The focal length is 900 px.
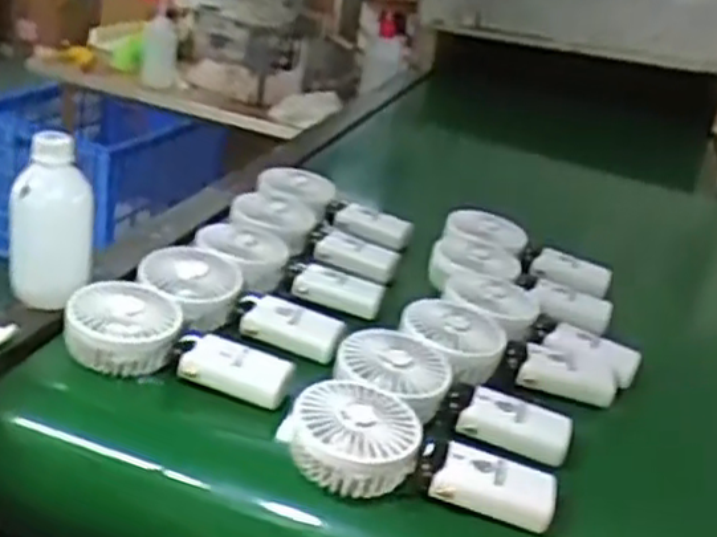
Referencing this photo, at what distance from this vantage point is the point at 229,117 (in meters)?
1.65

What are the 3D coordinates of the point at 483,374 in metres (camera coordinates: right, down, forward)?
(0.105, 0.089, 0.757)

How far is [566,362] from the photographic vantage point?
77.8 centimetres

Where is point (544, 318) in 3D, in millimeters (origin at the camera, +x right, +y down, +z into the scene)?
(173, 47, 846)

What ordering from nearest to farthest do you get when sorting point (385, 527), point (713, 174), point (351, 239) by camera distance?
point (385, 527)
point (351, 239)
point (713, 174)

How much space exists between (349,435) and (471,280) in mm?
290

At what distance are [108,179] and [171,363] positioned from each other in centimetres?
158.0

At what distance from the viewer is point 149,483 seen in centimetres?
64.7

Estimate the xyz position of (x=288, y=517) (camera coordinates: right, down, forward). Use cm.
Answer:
(-5.0, 17.7, 63.4)

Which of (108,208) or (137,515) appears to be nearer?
(137,515)

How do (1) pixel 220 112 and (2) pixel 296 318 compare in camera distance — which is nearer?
(2) pixel 296 318

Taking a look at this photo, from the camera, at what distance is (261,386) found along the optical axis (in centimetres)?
67.9

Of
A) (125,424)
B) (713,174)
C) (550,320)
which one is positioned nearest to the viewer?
(125,424)

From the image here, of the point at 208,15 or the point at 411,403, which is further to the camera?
the point at 208,15

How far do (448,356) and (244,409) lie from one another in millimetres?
169

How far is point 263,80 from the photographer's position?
64.70 inches

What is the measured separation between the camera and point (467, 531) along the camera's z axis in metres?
0.61

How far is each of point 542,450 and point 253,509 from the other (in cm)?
21.8

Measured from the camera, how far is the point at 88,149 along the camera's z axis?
206.6 centimetres

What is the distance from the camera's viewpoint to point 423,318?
2.504 ft

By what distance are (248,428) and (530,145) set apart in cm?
141.6

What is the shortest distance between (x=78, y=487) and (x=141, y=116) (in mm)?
1674

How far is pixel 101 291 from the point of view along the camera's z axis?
2.283 ft
